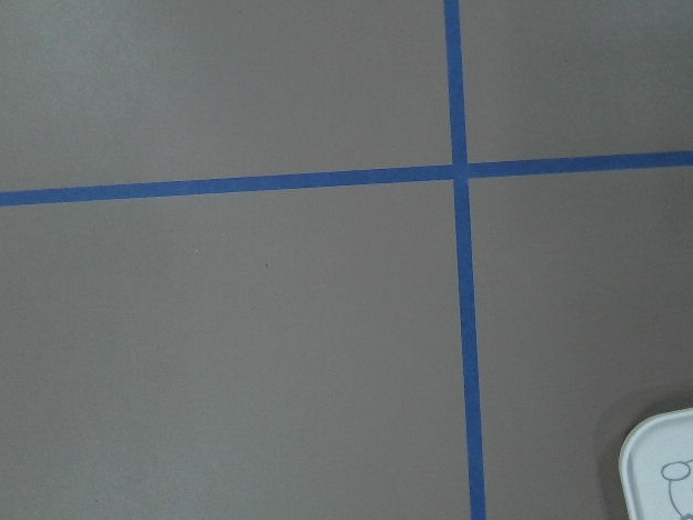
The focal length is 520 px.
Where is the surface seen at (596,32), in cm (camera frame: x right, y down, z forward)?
(16.7, -15.1, 34.3)

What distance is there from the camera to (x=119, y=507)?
35.7cm

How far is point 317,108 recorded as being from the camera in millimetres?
352

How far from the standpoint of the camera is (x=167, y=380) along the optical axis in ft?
1.17

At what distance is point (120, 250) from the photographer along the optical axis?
35.9cm

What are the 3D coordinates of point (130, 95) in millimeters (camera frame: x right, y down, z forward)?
(-150, -115, 360)

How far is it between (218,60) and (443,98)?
0.16m

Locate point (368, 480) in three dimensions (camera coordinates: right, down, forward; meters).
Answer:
(0.015, 0.149, 0.347)

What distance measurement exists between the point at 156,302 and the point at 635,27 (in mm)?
373

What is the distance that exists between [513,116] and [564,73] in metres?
0.04

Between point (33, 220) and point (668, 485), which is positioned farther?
point (33, 220)

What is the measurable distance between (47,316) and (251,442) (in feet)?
0.55

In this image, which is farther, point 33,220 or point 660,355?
point 33,220

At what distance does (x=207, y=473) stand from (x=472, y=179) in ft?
0.89

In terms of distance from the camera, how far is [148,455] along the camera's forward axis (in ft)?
1.17

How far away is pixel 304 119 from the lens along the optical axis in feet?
1.16

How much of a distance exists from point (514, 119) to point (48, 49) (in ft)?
1.08

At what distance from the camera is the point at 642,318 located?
339 mm

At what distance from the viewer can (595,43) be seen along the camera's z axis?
343 mm

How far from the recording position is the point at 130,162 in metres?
0.36
